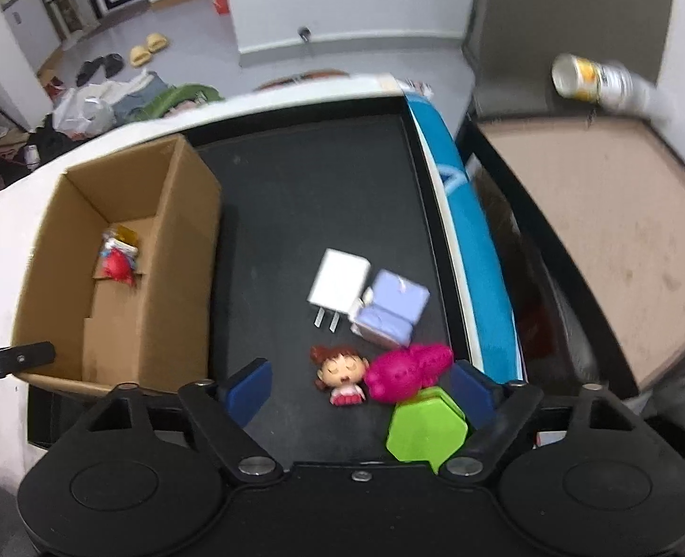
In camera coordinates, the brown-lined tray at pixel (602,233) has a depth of 32.5 cm.
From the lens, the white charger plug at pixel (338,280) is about 27.8 cm away.
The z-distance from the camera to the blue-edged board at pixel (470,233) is 30.5 cm.
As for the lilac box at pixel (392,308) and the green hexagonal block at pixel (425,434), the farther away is the lilac box.
